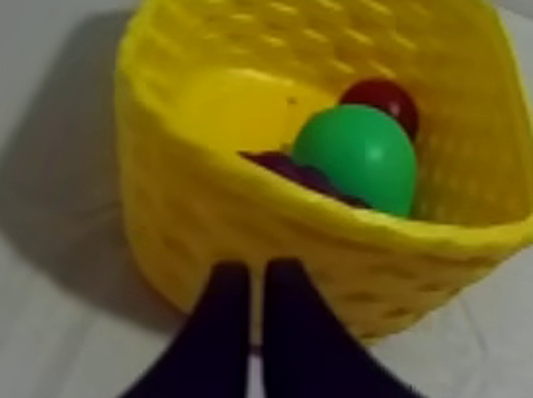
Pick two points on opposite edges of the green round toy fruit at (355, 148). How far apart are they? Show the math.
Actual span ~ 5.9 cm
Edge pixels: (306, 122), (414, 180)
Span in the image = sqrt((414 - 306)**2 + (180 - 122)**2) = 123 px
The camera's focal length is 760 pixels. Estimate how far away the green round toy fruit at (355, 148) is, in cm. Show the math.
Depth = focal length * actual span / span in the image = 760 * 5.9 / 123 = 36.5 cm
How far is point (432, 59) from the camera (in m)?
0.436
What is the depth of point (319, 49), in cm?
46.0
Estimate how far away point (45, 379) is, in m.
0.277
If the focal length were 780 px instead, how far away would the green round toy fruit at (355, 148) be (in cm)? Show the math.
Depth = focal length * actual span / span in the image = 780 * 5.9 / 123 = 37.4 cm
